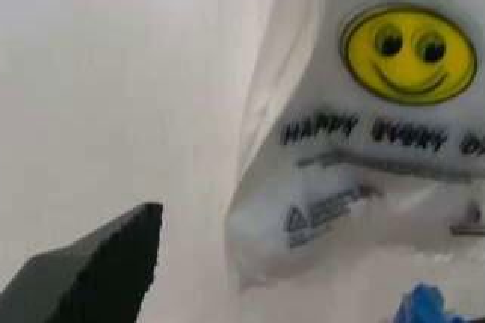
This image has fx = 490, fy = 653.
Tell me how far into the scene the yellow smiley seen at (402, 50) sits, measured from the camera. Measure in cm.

The camera is separated from the yellow smiley seen at (402, 50) by 40.5 cm.

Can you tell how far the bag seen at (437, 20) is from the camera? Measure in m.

Relative to the camera, the bag seen at (437, 20) sits at a depth of 0.394 m.

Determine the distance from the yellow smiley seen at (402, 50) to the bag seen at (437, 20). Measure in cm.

Measured in 3D, the distance from the yellow smiley seen at (402, 50) to the bag seen at (437, 20) is 3.2 cm.

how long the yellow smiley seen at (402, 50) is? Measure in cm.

From one end to the other, the yellow smiley seen at (402, 50) is roughly 11.1 cm.

